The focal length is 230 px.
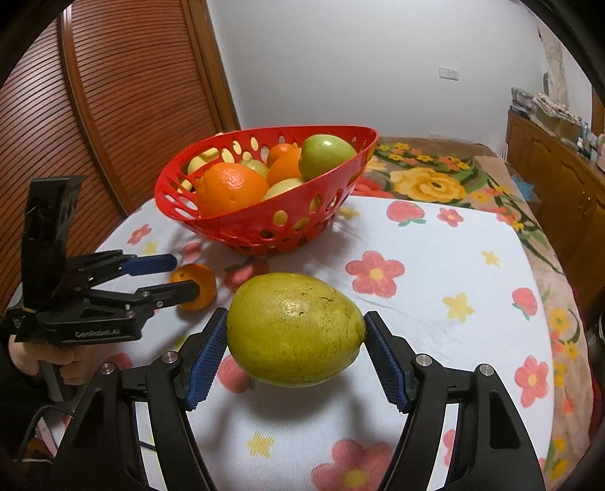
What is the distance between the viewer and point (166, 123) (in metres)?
0.794

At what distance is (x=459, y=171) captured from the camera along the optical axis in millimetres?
806

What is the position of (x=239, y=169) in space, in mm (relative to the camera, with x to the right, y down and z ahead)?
(-56, -78, 211)

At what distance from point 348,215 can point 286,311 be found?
0.198 meters

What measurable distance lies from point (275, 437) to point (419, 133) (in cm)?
212.8

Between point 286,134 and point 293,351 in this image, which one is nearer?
point 293,351

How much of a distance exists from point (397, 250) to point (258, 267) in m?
0.142

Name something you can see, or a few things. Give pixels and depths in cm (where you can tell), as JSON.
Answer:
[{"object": "floral blanket", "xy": [434, 181], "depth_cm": 78.0}, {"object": "yellow-green pear-like fruit", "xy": [295, 325], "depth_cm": 9.6}, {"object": "mandarin", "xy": [202, 281], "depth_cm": 19.4}, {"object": "basket", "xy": [264, 222], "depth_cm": 16.1}, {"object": "louvred door", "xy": [113, 113]}]

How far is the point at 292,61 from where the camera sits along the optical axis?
1.479m

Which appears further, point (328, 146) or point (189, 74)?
point (189, 74)

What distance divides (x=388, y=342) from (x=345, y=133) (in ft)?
0.824

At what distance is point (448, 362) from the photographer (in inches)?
5.10

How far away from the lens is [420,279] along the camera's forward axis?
188mm

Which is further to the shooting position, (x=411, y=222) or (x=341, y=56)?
(x=341, y=56)

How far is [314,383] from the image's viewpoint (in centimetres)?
9.9

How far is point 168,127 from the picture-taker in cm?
81.1

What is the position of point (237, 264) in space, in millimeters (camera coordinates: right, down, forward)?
(-64, 15, 244)

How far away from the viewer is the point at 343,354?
99 millimetres
